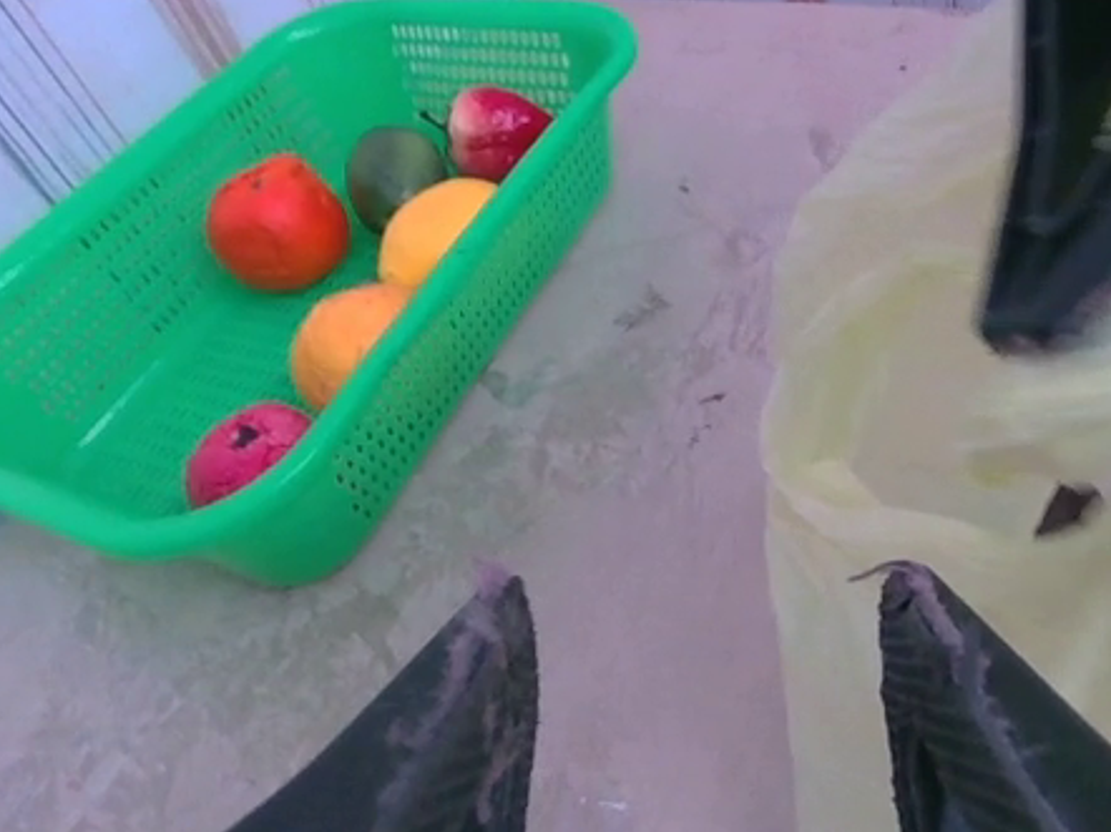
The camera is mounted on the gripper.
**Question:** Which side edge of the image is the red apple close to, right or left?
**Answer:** Left

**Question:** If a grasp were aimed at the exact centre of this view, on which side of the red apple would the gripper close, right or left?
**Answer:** Right

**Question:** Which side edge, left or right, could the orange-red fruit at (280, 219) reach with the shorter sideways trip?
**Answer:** Left

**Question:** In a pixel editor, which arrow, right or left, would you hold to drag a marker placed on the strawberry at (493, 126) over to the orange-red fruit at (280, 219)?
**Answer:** Left

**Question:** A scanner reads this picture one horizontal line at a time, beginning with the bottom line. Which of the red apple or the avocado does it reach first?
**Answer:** The red apple

